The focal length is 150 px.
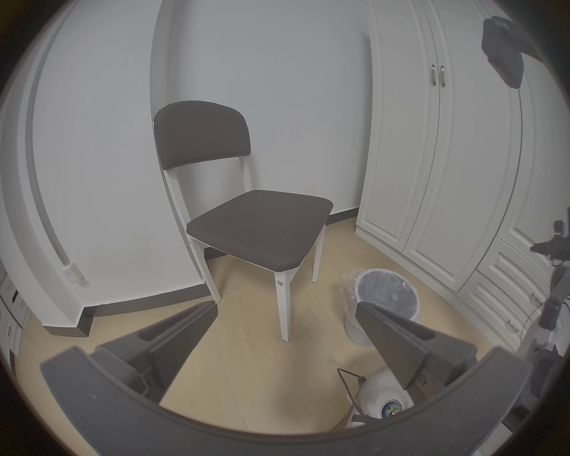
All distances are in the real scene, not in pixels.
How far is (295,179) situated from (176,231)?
0.71 metres

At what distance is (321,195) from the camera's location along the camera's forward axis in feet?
3.54

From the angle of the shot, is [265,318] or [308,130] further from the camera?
[308,130]

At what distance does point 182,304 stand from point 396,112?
1472mm

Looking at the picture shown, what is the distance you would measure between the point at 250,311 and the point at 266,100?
3.364 feet

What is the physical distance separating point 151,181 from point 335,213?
1.20 m

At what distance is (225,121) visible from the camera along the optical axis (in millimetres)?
460

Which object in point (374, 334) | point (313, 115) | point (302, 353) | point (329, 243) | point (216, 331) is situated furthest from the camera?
point (329, 243)

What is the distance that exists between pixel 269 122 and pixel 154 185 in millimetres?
619

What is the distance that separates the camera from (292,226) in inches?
15.44

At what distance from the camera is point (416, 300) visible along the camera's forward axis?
1.204 feet

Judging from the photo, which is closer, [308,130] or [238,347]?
[238,347]

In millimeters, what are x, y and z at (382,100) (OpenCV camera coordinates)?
(542, -711, 599)

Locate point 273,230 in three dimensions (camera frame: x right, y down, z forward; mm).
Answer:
(-27, 4, 376)

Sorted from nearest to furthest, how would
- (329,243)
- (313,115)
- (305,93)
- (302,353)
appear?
1. (302,353)
2. (305,93)
3. (313,115)
4. (329,243)

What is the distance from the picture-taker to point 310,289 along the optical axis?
0.73m

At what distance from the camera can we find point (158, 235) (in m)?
0.47

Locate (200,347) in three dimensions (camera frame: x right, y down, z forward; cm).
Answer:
(-33.5, 47.4, 46.6)

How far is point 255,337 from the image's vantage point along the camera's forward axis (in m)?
0.52

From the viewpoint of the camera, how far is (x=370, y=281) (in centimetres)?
50.1

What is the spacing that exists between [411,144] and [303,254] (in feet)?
2.64

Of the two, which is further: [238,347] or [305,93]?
[305,93]

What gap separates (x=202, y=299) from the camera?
66.9 cm
